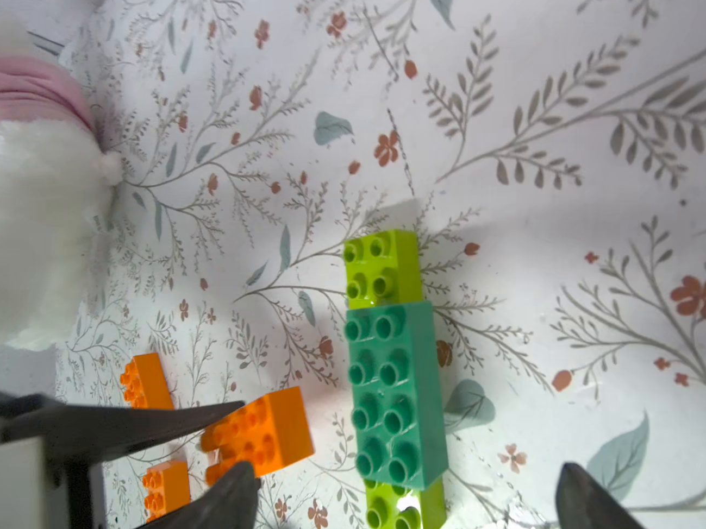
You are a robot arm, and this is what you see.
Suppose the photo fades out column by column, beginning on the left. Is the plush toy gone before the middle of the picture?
Yes.

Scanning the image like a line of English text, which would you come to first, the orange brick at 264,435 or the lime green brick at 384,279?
The orange brick.

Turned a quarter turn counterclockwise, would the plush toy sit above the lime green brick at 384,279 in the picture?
No.

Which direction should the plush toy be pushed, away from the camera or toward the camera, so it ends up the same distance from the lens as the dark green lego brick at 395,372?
Toward the camera.

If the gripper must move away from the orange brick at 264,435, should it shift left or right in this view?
Right.

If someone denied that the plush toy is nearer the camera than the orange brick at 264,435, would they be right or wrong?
Right.

